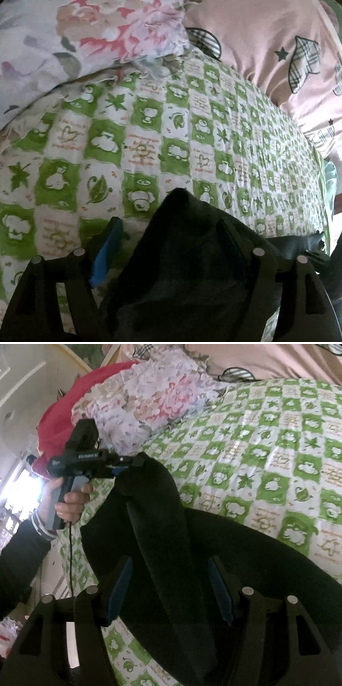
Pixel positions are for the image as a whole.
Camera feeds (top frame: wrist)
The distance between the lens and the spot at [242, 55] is 28.1 cm.
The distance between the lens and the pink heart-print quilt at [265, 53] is 25.9 cm.
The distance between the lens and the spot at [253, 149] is 27.8 cm.
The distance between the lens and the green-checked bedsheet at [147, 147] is 16.7 cm.
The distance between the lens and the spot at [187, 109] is 21.3 cm.
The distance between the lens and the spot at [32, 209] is 9.1 cm.
